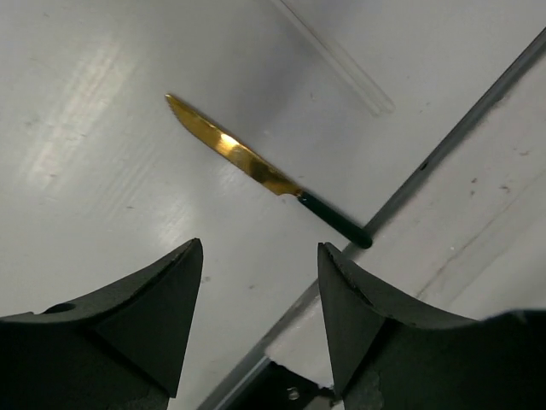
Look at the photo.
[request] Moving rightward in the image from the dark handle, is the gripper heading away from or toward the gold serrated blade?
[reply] away from
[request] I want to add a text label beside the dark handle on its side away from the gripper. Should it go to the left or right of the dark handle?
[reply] right
